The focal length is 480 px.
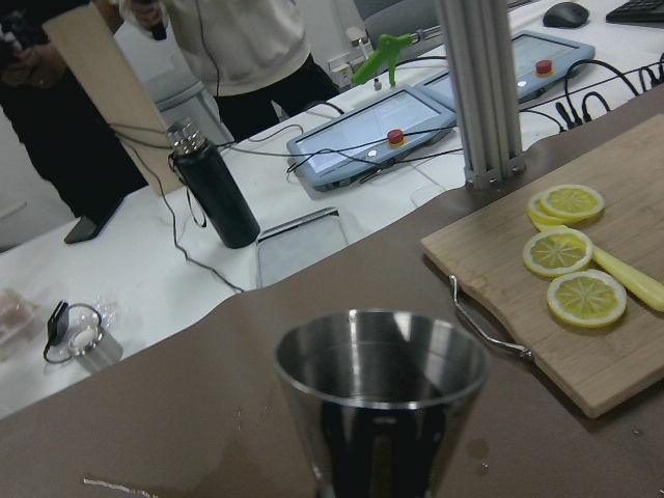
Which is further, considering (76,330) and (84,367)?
(76,330)

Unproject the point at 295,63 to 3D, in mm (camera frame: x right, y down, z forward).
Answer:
(-109, -550, 1411)

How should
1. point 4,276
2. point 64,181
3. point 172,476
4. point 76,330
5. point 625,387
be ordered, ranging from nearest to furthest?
point 625,387 → point 172,476 → point 76,330 → point 4,276 → point 64,181

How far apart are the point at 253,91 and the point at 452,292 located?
1148 mm

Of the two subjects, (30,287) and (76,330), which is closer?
(76,330)

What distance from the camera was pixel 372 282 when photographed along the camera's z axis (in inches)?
20.40

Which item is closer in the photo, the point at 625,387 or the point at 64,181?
the point at 625,387

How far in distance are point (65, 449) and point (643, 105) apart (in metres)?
0.769

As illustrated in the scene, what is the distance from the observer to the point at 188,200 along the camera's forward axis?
3.371 ft

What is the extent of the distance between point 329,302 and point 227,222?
346 millimetres

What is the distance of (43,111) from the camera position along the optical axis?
1.213 m

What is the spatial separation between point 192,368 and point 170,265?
394 mm

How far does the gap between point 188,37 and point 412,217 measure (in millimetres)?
1043

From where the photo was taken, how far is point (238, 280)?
30.12 inches

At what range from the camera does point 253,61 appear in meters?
1.354

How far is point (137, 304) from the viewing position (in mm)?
799

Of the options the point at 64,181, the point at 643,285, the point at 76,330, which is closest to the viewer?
the point at 643,285

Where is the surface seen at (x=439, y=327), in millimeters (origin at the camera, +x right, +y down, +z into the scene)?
(50, 35, 225)

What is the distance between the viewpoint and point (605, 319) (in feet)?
1.231

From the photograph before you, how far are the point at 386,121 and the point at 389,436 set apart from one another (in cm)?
84.3

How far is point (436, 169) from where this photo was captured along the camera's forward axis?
0.830m

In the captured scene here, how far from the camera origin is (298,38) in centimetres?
139.6

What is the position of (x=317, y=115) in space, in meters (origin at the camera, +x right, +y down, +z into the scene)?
(-0.035, -0.327, 1.159)
